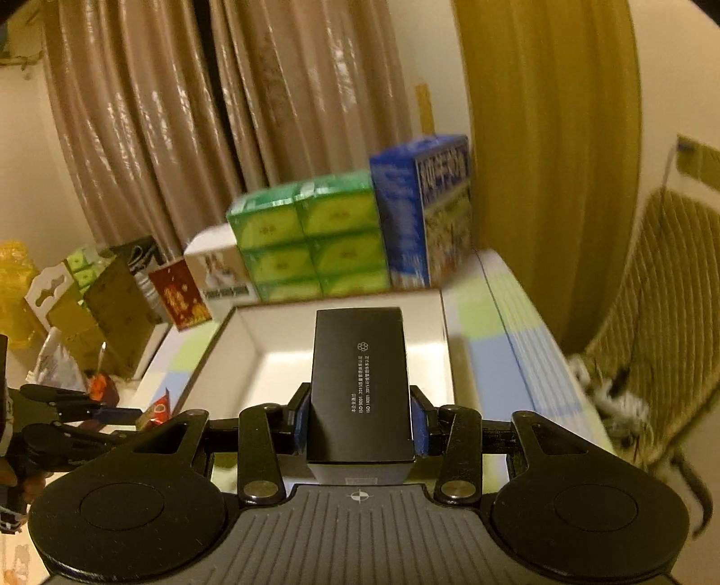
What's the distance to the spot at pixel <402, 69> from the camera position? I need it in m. It's 1.114 m away.
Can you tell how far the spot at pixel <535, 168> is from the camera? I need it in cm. 63.0 cm or so.
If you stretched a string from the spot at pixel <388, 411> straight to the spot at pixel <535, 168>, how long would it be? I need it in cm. The distance is about 73.2 cm.
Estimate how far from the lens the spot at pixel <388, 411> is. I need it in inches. I'd estimate 4.5 in.
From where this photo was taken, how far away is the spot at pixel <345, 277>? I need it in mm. Approximately 637 mm.
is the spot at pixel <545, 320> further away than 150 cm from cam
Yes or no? no
